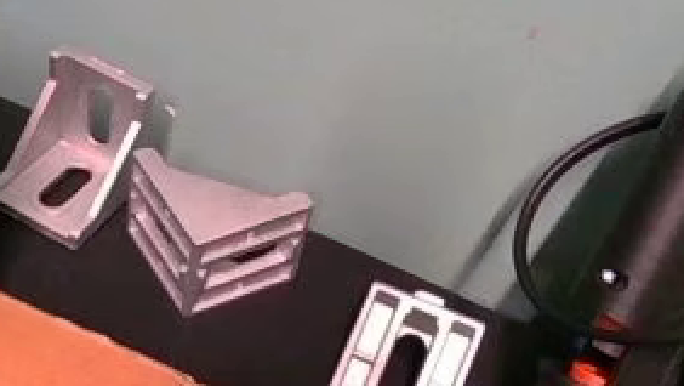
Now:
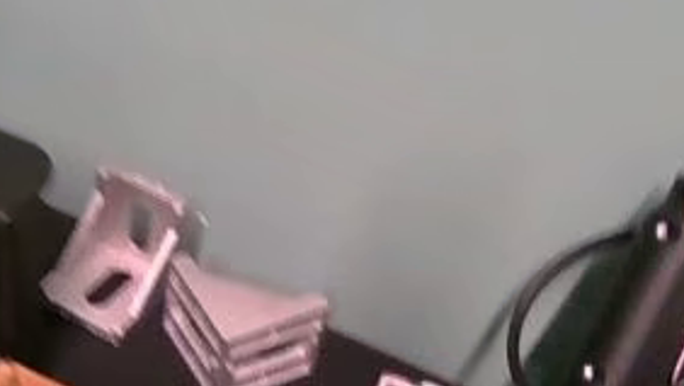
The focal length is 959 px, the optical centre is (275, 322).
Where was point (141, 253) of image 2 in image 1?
[101, 148]
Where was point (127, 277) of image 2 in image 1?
[85, 175]
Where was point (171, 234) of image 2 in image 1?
[134, 126]
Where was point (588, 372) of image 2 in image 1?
[607, 276]
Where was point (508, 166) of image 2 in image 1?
[516, 42]
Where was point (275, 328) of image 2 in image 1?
[252, 232]
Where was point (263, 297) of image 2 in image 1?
[238, 197]
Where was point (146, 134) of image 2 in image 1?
[105, 13]
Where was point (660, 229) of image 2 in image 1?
out of view
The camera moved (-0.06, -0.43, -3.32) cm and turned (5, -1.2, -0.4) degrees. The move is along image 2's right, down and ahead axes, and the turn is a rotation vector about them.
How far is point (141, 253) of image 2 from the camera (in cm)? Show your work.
Match in image 1: (101, 148)
Lens distortion: small
Without the rotation = (101, 148) rotated by (-5, 1.2, 0.4) degrees = (125, 233)
Parallax in y = 233 − 253 = -20 px
Pixels from centre = 233 − 322 = -89 px
Depth = (focal length × move down − pixels from centre × move ahead) / parallax = (959 × (-0.43) − (-89) × (-3.32)) / (-20) = (-412.37 − 295.48) / (-20) = -707.85 / (-20) = 35.4 cm
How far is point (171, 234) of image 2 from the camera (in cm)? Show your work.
Match in image 1: (134, 126)
Lens distortion: small
Without the rotation = (134, 126) rotated by (-5, 1.2, 0.4) degrees = (157, 211)
Parallax in y = 211 − 234 = -23 px
Pixels from centre = 211 − 322 = -111 px
Depth = (focal length × move down − pixels from centre × move ahead) / parallax = (959 × (-0.43) − (-111) × (-3.32)) / (-23) = (-412.37 − 368.52) / (-23) = -780.89 / (-23) = 34.0 cm
